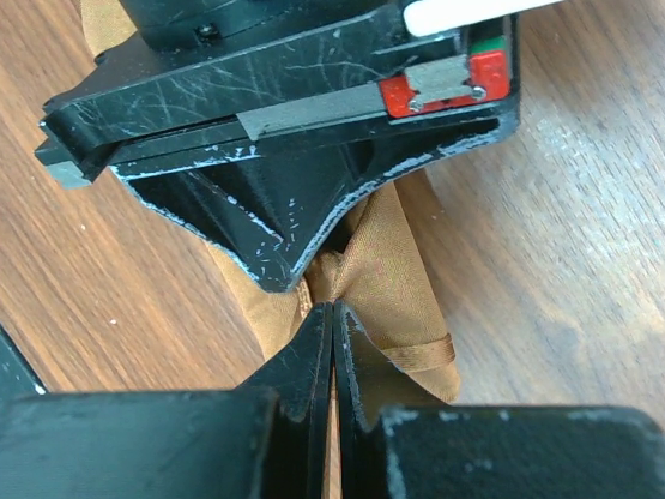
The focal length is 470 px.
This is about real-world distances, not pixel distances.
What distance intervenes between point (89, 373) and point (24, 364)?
44 millimetres

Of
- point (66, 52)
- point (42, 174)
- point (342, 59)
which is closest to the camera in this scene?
point (342, 59)

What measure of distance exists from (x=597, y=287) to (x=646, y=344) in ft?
0.093

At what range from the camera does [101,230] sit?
8.89 inches

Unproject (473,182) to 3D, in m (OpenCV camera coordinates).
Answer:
(0.052, -0.024, 0.173)

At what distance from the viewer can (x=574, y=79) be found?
6.13 inches

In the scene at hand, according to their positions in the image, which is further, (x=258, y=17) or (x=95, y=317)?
(x=95, y=317)

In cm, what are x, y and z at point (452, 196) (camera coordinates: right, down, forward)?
(4.5, -2.0, 17.6)

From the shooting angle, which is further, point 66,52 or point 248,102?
point 66,52

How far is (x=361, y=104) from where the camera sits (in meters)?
0.083

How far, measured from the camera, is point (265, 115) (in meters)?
0.090

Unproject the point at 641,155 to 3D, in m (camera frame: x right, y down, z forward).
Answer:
(0.103, -0.031, 0.155)

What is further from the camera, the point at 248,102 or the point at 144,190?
the point at 144,190

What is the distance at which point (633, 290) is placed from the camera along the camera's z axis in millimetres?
166

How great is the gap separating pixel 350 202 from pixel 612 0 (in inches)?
4.31

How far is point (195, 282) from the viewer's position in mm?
218

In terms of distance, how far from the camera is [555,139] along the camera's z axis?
162mm

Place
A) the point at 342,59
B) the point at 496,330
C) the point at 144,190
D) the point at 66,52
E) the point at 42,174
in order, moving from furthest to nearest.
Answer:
1. the point at 42,174
2. the point at 66,52
3. the point at 496,330
4. the point at 144,190
5. the point at 342,59

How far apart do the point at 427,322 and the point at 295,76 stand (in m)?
0.100

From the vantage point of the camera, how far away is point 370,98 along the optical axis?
3.20 inches

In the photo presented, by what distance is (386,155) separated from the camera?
108 millimetres

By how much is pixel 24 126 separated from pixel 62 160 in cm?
16.0

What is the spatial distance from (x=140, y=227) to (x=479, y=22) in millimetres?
185
